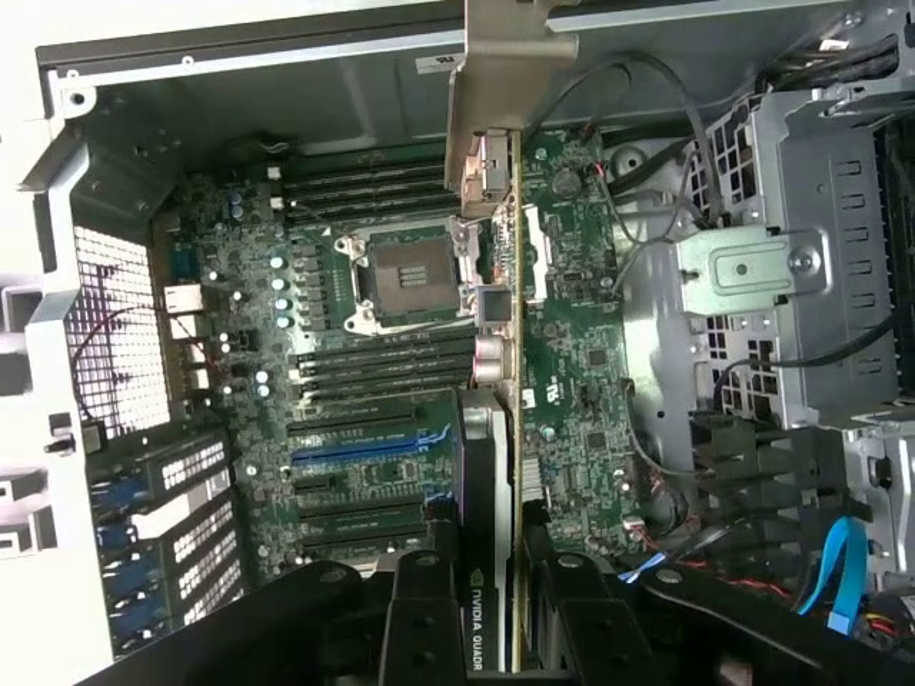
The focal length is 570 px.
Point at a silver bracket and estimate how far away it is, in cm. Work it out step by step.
Pixel: (738, 267)
Endpoints: (748, 226), (756, 310)
Apparent span = √((756 − 748)² + (310 − 226)²) = 84 px
Physical span ≈ 4.8 cm
Distance from the camera = focal length × physical span / apparent span = 570 × 4.8 / 84 = 32.6 cm
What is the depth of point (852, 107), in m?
0.30
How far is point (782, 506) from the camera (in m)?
0.33
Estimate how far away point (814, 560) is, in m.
0.33
